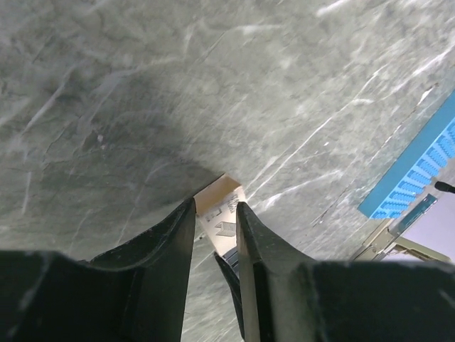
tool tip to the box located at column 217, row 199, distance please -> 5 millimetres
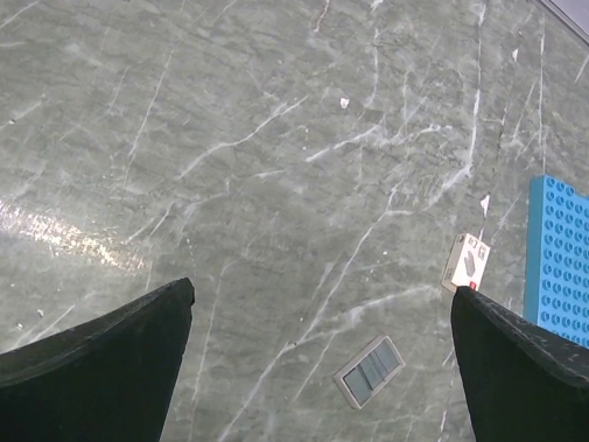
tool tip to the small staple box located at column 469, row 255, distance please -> 296 millimetres
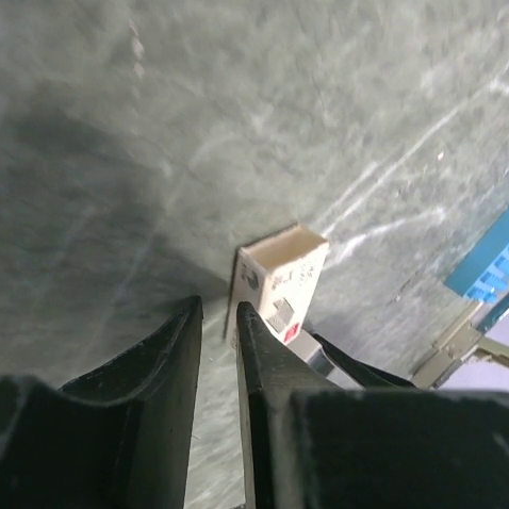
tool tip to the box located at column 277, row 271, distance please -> 26 millimetres
